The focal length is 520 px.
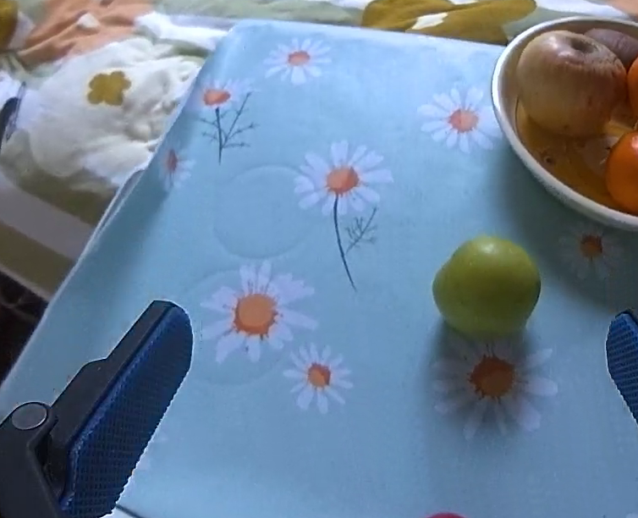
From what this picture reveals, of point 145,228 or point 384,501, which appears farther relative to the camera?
point 145,228

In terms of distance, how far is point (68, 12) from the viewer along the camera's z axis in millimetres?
791

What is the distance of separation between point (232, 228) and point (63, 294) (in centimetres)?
11.3

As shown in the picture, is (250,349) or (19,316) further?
(19,316)

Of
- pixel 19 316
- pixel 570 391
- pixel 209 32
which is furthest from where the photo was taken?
pixel 19 316

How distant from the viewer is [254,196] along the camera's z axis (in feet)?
1.09

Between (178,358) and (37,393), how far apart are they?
18.0 cm

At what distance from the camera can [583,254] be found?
0.911ft

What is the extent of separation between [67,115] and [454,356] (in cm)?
62.0

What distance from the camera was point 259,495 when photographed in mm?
242

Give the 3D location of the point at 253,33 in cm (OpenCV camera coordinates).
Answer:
(-6.1, -19.1, 41.8)

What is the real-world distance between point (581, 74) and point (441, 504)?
0.25 meters

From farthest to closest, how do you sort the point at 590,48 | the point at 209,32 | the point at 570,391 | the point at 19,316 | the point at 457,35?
the point at 19,316, the point at 209,32, the point at 457,35, the point at 590,48, the point at 570,391

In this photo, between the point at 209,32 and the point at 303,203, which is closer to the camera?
the point at 303,203

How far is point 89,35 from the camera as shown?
760mm

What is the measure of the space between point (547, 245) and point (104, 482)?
0.27m

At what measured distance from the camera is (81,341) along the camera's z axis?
0.900 ft

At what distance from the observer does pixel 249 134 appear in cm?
36.1

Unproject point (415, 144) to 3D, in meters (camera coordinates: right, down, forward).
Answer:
(0.064, -0.076, 0.336)

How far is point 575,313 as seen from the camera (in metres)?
0.26

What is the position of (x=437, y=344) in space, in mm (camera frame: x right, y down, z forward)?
(61, 46, 268)

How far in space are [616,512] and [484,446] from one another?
7.8 cm

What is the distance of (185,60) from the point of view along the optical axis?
71.5cm
